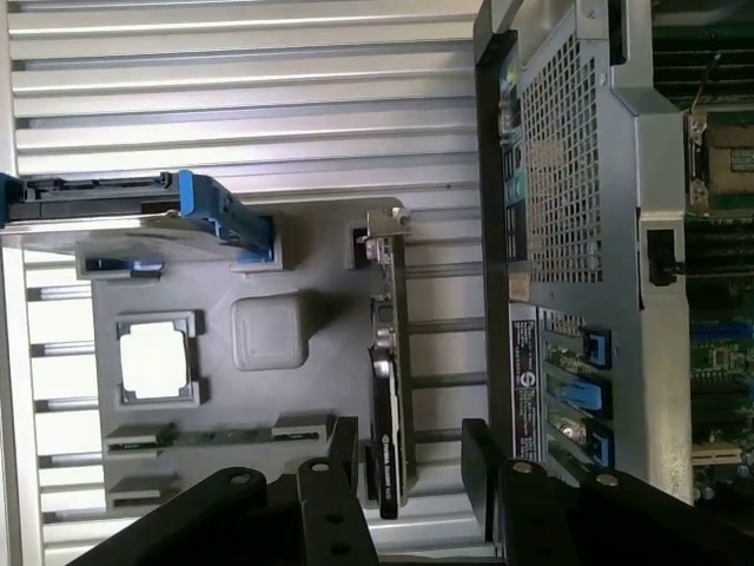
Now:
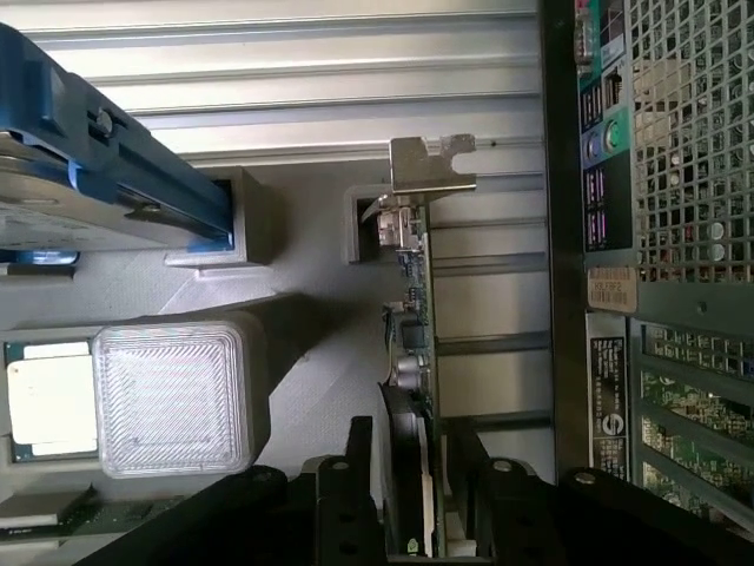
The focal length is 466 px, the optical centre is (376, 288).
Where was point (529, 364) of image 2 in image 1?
[471, 340]
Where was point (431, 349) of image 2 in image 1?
[396, 322]
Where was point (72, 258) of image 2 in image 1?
[159, 266]
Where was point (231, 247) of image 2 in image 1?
[270, 259]
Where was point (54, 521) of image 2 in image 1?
[153, 440]
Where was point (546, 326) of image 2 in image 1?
[482, 312]
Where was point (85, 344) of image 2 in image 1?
[171, 324]
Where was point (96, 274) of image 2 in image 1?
[176, 276]
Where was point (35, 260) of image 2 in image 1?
[136, 267]
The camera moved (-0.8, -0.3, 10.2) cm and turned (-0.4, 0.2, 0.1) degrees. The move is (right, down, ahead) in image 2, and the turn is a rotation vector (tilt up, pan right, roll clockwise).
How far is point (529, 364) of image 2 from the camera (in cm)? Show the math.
In image 1: (471, 340)
Lens distortion: small
Without the rotation = (471, 340) rotated by (0.4, -0.2, -0.1) degrees = (469, 337)
Disparity in x = 469 - 529 = -60 px
Pixels from centre = 469 - 376 = 93 px
Depth = (focal length * move right - pixels from centre * move ahead) / disparity = (466 * (-0.8) - 93 * 10.2) / (-60) = (-372.8 - 948.6) / (-60) = -1321.4 / (-60) = 22.0 cm
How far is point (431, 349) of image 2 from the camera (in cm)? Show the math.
In image 1: (396, 322)
Lens distortion: small
Without the rotation = (396, 322) rotated by (0.4, -0.2, -0.1) degrees = (394, 319)
Disparity in x = 394 - 431 = -37 px
Pixels from centre = 394 - 376 = 18 px
Depth = (focal length * move right - pixels from centre * move ahead) / disparity = (466 * (-0.8) - 18 * 10.2) / (-37) = (-372.8 - 183.6) / (-37) = -556.4 / (-37) = 15.0 cm
